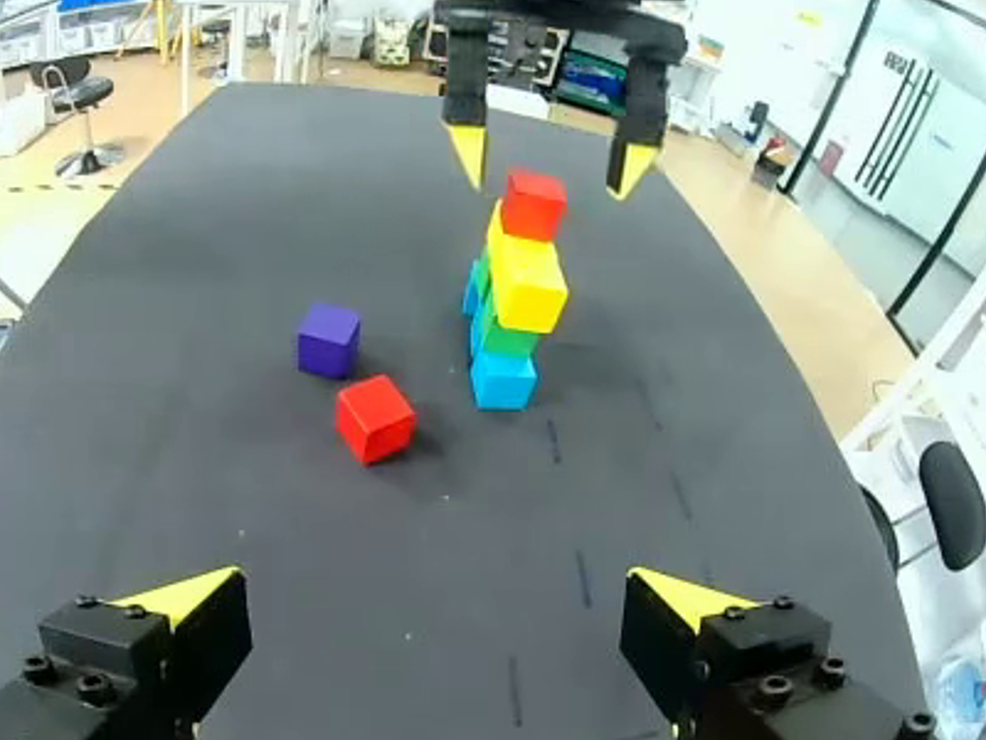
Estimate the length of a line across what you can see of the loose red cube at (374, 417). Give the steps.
Physical size ≈ 4.5 cm
Edge pixels: (353, 382), (396, 454)
Size in pixels = sqrt((396 - 353)^2 + (454 - 382)^2) = 84 px
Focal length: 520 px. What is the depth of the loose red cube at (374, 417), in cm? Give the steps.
Depth = focal length * physical size / size in pixels = 520 * 4.5 / 84 = 27.9 cm
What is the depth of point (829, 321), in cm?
222.3
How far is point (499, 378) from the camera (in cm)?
30.2
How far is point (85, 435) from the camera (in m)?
0.243
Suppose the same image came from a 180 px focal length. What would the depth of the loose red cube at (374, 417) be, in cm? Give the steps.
Depth = focal length * physical size / size in pixels = 180 * 4.5 / 84 = 9.6 cm
